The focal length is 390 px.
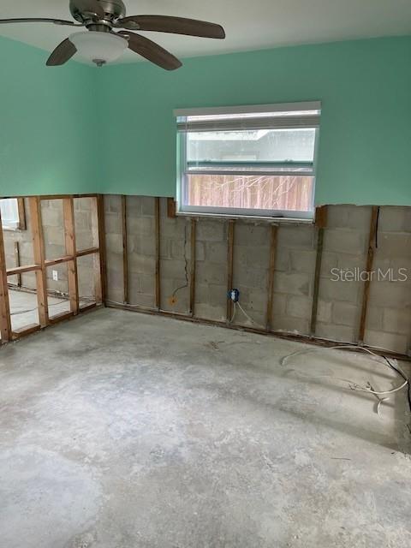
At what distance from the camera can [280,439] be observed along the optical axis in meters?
2.47

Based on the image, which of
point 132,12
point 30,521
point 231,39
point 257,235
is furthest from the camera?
point 257,235

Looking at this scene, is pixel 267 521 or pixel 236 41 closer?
pixel 267 521

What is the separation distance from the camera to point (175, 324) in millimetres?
4418

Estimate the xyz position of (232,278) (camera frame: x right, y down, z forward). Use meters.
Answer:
(0.29, 0.05, 4.18)

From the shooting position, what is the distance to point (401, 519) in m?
1.90

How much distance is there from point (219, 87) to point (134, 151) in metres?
1.16

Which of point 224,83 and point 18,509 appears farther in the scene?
point 224,83

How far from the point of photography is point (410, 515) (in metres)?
1.92

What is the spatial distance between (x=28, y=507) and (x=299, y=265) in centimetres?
290

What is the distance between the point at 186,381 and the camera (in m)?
3.16

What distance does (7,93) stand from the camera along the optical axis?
347cm

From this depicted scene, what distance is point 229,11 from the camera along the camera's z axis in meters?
2.78

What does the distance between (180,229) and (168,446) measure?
248 cm

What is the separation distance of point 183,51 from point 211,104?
53 cm

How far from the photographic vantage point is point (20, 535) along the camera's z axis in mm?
1771

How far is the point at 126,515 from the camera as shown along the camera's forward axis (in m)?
1.89

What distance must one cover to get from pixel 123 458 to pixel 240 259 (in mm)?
2355

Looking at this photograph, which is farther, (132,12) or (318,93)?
(318,93)

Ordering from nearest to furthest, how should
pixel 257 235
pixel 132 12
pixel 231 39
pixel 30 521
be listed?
1. pixel 30 521
2. pixel 132 12
3. pixel 231 39
4. pixel 257 235

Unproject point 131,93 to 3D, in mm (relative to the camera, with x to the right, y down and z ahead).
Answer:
(-796, -1938, 4230)

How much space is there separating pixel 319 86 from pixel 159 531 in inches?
138

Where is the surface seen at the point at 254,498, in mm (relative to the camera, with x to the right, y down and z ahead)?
(250, 1143, 2002)
